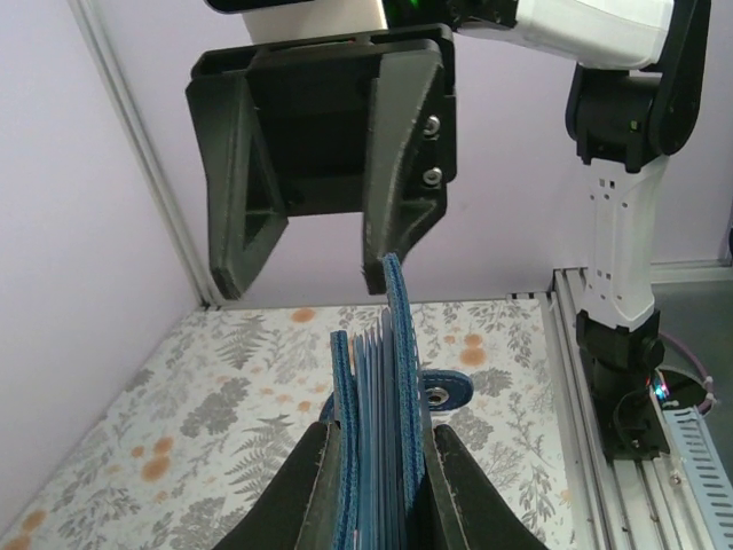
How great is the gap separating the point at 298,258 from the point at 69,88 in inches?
18.76

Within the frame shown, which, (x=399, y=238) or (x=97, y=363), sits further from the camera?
(x=97, y=363)

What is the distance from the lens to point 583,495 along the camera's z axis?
1.780 feet

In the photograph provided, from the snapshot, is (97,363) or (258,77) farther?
(97,363)

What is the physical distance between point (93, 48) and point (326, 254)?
531 millimetres

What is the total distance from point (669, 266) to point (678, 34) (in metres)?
0.587

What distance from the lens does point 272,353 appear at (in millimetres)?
866

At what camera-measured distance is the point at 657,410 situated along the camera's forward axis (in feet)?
2.004

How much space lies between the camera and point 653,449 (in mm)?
558

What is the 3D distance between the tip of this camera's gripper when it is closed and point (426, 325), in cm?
76.4

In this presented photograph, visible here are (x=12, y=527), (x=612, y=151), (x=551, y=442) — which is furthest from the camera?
(x=12, y=527)

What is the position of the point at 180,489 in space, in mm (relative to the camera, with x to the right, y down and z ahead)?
(-246, 283, 655)

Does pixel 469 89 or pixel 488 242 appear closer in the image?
pixel 469 89

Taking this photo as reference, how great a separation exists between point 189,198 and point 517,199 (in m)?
0.621

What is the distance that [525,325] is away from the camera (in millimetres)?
803

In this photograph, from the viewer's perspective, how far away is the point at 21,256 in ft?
2.262

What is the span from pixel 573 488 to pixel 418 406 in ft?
1.845

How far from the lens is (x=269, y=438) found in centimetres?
70.2

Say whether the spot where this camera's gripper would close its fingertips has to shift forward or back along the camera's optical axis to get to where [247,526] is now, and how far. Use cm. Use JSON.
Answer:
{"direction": "back", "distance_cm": 3.6}

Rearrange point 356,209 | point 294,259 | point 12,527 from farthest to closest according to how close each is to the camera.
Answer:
1. point 294,259
2. point 12,527
3. point 356,209

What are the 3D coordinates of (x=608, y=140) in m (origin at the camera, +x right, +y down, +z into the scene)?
(0.216, -0.120, 0.436)

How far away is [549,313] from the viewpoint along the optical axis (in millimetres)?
826

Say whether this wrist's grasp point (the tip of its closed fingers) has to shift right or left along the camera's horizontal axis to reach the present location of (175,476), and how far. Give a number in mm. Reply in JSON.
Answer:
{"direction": "left", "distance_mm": 263}

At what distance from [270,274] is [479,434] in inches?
22.33

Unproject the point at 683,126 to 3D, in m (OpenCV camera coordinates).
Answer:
(0.265, -0.124, 0.406)

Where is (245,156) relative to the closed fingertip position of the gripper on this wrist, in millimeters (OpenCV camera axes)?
(-44, -74, 73)

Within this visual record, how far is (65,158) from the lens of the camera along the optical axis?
2.514 ft
